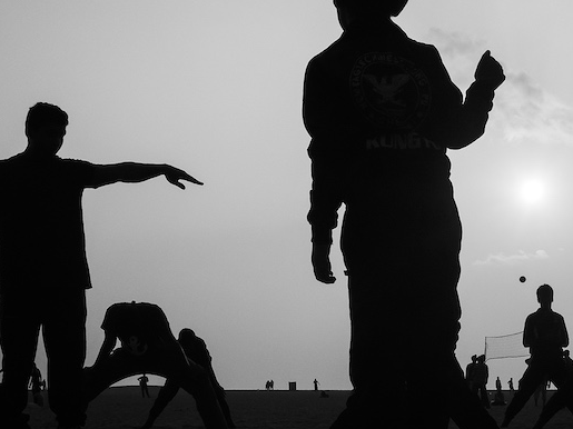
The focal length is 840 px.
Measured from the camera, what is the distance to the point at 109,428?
1086 cm

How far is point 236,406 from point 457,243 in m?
21.7

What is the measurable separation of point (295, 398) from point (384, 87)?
34490 mm

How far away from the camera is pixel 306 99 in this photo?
13.4 feet

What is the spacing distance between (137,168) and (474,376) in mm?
18221

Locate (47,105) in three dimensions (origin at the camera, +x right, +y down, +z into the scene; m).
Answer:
(-1.80, -0.82, 6.47)

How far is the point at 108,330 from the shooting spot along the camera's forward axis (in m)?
7.95

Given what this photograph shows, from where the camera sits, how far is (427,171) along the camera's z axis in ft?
12.8

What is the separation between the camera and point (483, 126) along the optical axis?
13.4 feet

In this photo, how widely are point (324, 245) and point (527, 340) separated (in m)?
7.49

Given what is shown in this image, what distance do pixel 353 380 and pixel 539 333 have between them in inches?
283

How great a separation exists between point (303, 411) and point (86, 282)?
1400cm

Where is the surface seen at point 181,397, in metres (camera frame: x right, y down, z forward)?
(-3.45, 6.07, 28.02)

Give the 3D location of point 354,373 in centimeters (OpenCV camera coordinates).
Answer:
(32, 76, 398)

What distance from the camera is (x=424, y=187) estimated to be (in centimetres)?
388

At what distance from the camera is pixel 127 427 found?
11.1m

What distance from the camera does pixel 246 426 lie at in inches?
456

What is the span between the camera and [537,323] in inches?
420
